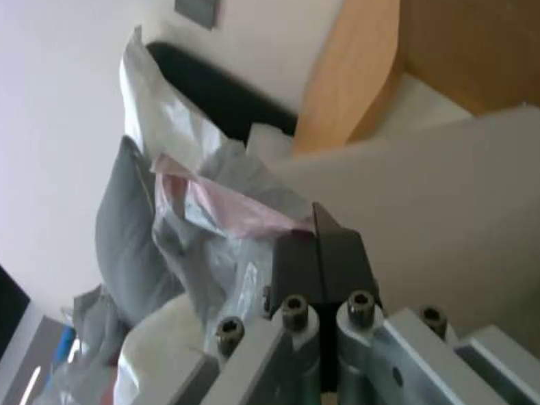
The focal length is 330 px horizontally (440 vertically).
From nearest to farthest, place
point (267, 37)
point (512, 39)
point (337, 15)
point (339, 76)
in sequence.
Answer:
1. point (512, 39)
2. point (339, 76)
3. point (337, 15)
4. point (267, 37)

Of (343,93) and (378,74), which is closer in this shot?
(378,74)

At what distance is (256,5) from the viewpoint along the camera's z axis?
697 millimetres

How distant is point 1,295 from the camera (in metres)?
4.700

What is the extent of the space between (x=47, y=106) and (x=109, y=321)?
2.230ft

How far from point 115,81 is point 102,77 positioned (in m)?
0.040

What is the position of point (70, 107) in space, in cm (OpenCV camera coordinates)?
(-65.7, -23.6, 112.3)

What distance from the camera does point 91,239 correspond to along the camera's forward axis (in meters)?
1.973

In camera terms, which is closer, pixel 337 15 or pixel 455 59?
pixel 455 59

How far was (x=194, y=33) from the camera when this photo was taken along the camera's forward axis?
0.790 m

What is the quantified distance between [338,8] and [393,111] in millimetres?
374

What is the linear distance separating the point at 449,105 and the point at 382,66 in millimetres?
76

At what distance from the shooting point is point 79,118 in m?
1.146

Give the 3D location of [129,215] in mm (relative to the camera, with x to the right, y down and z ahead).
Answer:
(-305, 21, 740)

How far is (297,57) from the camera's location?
0.758 metres

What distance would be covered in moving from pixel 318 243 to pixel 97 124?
120.6 centimetres

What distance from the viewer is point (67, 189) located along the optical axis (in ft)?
5.149

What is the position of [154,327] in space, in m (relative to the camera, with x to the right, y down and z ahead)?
(-0.167, 0.136, 0.497)

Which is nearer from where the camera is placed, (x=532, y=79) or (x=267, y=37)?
(x=532, y=79)

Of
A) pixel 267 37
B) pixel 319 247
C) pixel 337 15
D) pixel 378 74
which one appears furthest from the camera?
pixel 267 37

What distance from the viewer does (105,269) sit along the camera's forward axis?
798mm

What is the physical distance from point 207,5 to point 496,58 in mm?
575

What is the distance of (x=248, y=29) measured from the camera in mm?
745
